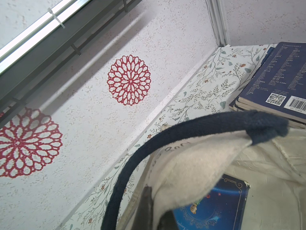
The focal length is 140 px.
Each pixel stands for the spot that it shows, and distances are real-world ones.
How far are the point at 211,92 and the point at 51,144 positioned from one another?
1.819 ft

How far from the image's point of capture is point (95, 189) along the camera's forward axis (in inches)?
20.24

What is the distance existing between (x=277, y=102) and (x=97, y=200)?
57.9cm

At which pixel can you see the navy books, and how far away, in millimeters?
[304,76], 267 millimeters

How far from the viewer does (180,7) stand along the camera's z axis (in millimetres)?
482

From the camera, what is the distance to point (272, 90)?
0.287m

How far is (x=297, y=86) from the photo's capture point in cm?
26.4

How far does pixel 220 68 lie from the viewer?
0.523 metres

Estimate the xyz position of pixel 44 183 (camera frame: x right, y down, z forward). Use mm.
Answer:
(-357, 211, 461)

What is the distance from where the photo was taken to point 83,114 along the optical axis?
1.490 feet

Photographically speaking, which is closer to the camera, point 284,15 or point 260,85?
point 260,85

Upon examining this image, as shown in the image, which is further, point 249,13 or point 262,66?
point 249,13

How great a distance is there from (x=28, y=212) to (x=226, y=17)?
3.388 ft

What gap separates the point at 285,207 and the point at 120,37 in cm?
52.9

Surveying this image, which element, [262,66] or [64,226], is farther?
[64,226]

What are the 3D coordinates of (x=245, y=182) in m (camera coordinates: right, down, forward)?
(0.182, 0.124, 0.258)

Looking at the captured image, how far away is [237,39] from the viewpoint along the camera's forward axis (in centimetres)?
61.3

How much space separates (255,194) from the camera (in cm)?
24.2
